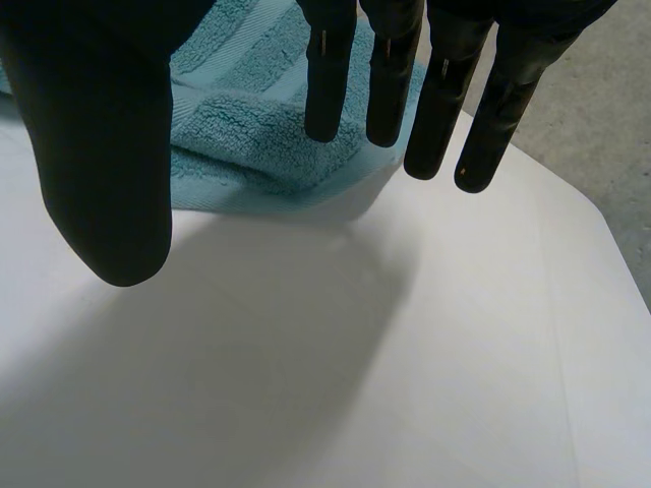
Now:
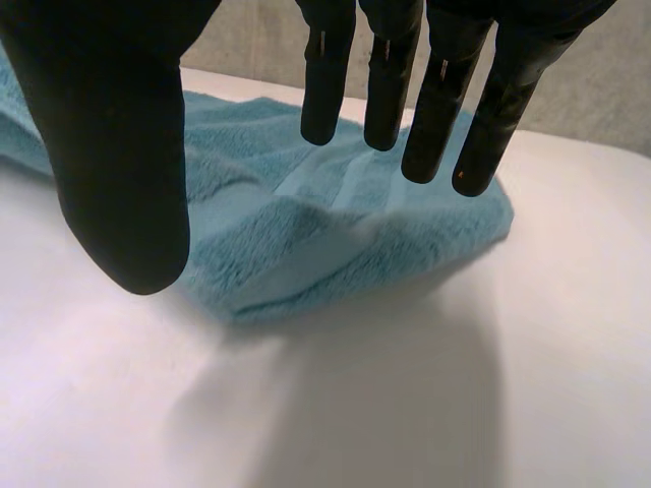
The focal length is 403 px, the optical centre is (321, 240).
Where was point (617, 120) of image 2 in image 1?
[590, 162]
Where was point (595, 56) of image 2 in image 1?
[599, 86]
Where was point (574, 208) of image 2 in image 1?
[496, 234]
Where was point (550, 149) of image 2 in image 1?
[513, 165]
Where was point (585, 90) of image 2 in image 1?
[574, 118]
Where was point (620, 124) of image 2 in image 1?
[591, 167]
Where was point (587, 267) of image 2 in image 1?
[468, 306]
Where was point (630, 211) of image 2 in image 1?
[550, 259]
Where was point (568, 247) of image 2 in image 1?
[461, 275]
